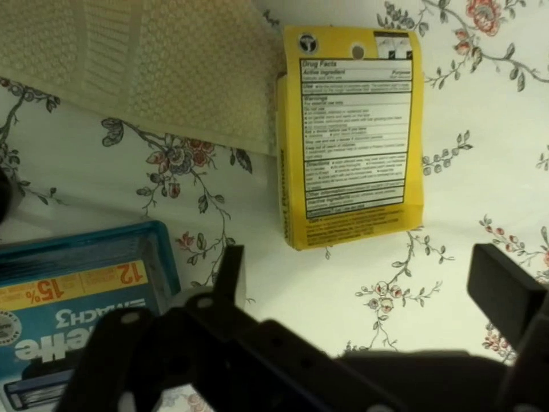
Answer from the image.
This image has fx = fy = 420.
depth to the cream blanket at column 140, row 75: 20.9 centimetres
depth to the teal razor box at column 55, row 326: 21.6 centimetres
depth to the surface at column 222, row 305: 11.4 centimetres
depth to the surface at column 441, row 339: 27.9 centimetres
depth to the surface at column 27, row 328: 21.4 centimetres
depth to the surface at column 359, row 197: 23.0 centimetres
